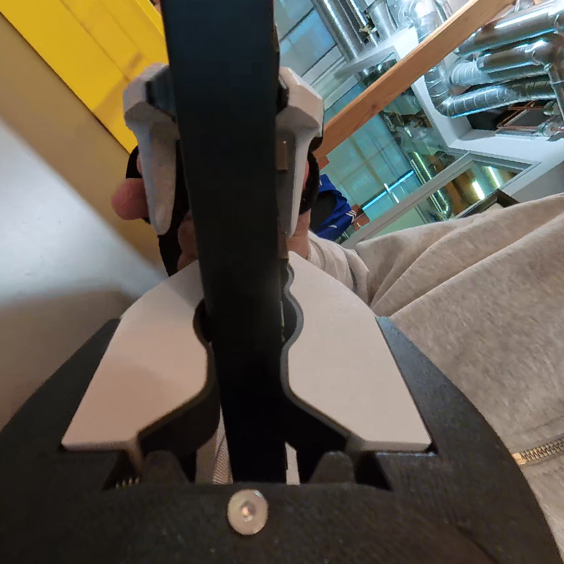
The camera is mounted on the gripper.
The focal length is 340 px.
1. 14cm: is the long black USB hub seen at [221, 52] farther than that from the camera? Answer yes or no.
No.
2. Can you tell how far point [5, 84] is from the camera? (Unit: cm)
About 22.8cm.
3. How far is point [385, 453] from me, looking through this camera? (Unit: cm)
About 6.4cm.
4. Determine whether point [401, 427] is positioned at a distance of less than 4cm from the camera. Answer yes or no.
No.
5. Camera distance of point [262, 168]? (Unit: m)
About 0.074m.
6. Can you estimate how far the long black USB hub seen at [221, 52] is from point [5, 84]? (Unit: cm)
About 27.1cm.
